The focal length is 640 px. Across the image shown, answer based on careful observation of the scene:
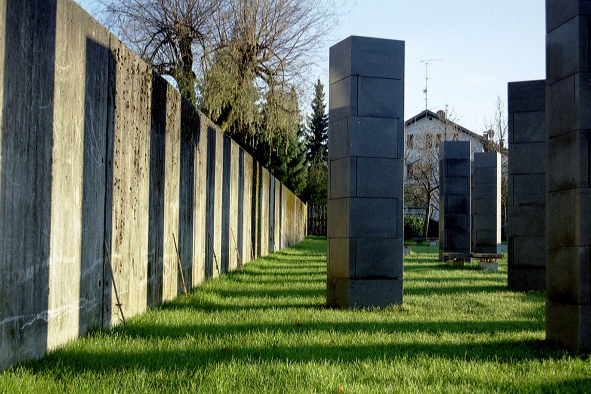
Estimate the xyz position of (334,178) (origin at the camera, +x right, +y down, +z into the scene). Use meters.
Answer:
(0.57, -0.27, 9.44)

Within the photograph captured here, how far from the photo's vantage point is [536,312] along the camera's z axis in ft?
28.2

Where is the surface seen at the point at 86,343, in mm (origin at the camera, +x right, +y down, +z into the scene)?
(-1724, 1214, 5324)

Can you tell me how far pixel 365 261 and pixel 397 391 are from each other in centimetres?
478

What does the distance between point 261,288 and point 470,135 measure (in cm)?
3756

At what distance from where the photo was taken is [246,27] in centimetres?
1678

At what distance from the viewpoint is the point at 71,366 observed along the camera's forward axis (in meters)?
4.61

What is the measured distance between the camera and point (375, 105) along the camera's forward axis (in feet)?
29.9

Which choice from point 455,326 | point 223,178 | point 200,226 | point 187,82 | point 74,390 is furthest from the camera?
point 187,82

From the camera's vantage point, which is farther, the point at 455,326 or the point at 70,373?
the point at 455,326

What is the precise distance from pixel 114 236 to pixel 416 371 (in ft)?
10.9

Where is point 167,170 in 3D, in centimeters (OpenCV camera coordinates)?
(-169, -35, 848)

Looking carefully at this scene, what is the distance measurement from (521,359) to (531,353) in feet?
0.93

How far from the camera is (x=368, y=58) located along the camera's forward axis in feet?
29.9

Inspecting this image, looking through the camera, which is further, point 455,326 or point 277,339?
point 455,326

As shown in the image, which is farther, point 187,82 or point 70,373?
point 187,82

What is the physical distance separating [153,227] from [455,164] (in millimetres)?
14714

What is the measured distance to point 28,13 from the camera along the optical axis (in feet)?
14.8

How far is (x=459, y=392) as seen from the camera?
4.29 m

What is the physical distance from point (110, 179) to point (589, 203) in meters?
4.50

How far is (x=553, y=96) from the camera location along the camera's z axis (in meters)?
6.26

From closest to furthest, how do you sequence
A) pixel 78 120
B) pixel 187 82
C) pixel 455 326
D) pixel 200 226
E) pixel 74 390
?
pixel 74 390
pixel 78 120
pixel 455 326
pixel 200 226
pixel 187 82

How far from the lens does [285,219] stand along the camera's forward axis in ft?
91.6
